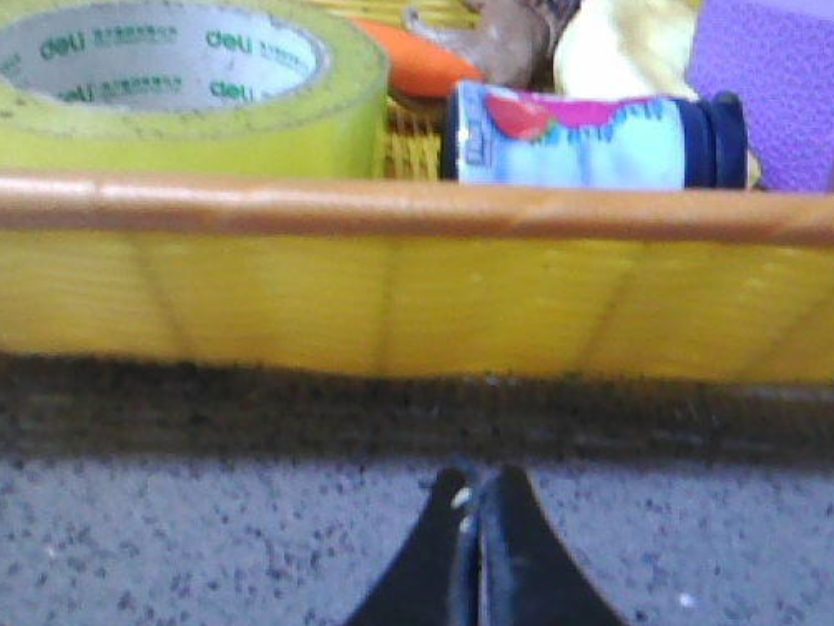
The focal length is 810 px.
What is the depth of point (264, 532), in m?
0.17
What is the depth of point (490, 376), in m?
0.21
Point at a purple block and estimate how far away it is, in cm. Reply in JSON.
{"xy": [823, 50], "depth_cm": 25.6}
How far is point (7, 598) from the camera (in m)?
0.15
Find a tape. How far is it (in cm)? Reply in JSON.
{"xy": [113, 78], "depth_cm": 24.1}
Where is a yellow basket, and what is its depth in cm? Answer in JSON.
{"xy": [401, 274], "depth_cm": 15.3}
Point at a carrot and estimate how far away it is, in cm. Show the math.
Pixel: (427, 70)
Edge pixels: (398, 90), (422, 38)
Apparent span = √((422 − 398)² + (90 − 38)²) = 57 px
True span ≈ 2.0 cm
Depth = focal length × true span ÷ apparent span = 810 × 2.0 ÷ 57 = 28.4 cm
